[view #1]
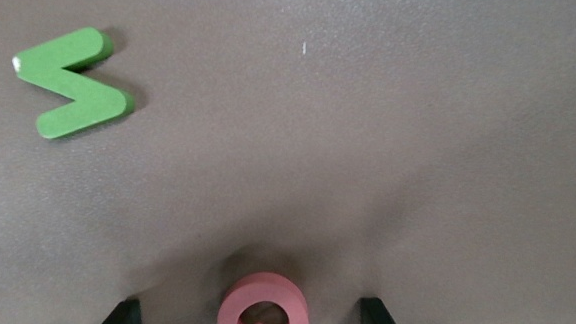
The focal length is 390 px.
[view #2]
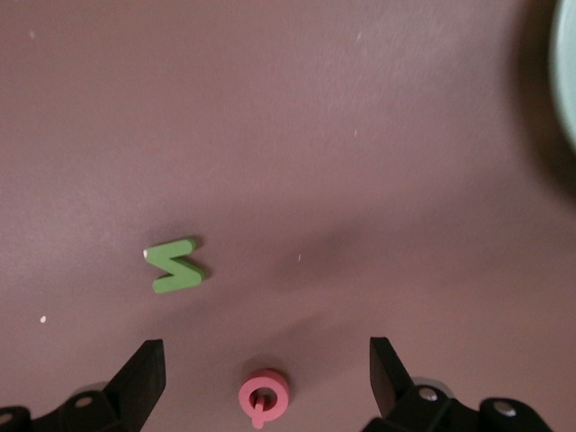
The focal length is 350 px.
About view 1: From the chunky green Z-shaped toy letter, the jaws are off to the right as seen in the photo.
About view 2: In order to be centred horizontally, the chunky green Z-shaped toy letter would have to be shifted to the right.
